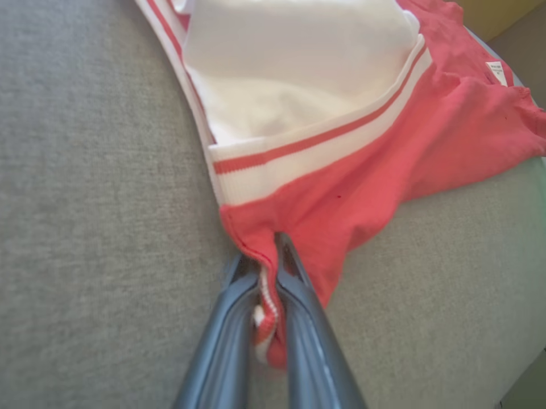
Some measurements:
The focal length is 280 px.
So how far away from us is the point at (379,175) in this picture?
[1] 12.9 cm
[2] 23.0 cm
[1]
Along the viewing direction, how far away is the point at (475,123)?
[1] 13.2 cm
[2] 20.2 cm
[2]
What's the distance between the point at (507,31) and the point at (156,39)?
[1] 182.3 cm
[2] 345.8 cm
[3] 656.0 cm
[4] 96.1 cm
[4]
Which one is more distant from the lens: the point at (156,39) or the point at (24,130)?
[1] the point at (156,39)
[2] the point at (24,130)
[1]
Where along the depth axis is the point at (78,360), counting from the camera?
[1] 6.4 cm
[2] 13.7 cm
[1]
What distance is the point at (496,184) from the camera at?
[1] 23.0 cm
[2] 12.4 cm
[1]
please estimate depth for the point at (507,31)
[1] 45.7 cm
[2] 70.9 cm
[2]
